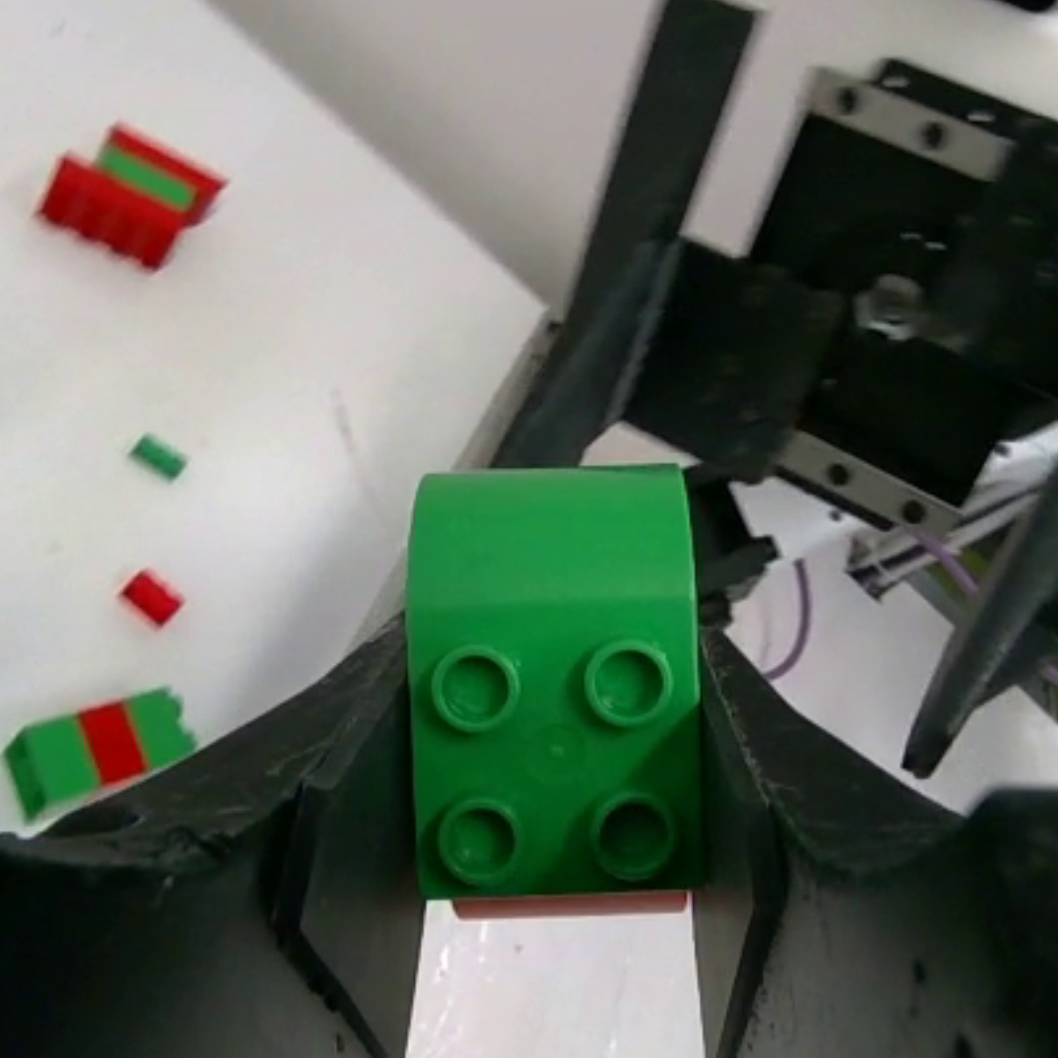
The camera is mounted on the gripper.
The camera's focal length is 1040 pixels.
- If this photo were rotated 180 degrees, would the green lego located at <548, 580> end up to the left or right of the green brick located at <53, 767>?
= left
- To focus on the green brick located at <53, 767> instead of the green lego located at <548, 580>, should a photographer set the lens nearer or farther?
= farther
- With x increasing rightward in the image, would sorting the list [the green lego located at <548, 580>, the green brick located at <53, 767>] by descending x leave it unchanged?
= yes
